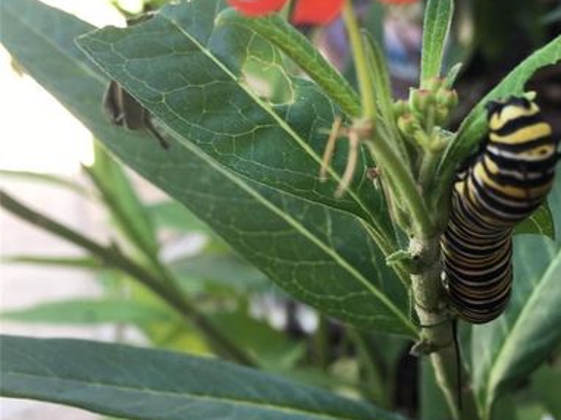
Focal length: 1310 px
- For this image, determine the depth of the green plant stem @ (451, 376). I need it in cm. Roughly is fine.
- 25 centimetres
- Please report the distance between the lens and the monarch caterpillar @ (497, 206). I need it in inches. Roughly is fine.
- 8 inches
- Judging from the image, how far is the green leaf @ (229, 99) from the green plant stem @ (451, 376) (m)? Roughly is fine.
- 0.07 metres
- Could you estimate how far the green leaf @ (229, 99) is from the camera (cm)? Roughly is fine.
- 22 centimetres
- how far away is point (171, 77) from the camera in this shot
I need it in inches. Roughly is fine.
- 9 inches
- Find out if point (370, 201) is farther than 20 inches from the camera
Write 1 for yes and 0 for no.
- 0
